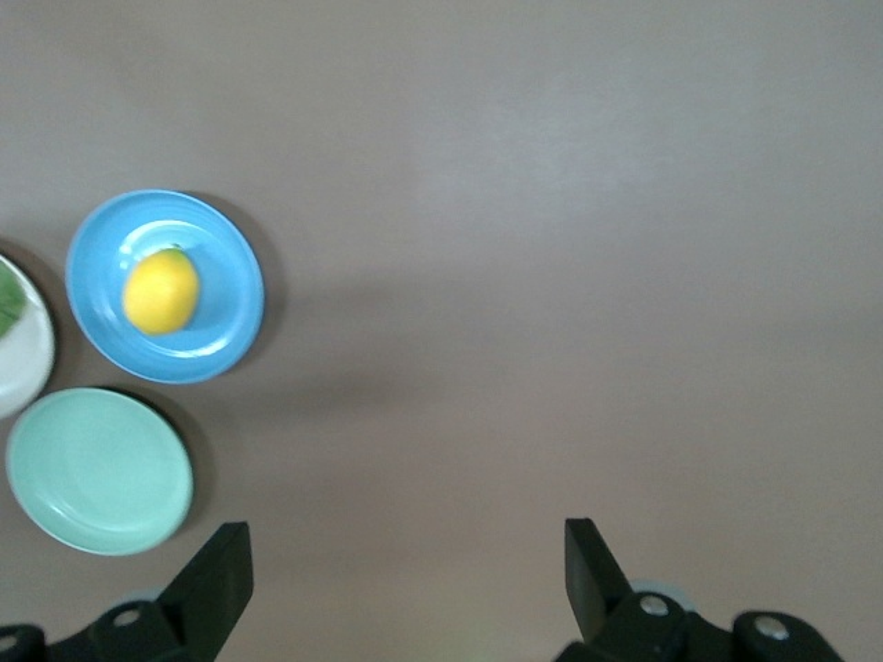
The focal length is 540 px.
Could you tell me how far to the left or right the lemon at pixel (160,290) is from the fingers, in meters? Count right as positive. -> -0.255
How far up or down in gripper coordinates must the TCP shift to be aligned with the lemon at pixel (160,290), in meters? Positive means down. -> -0.061
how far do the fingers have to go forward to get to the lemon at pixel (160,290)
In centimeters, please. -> 35.1
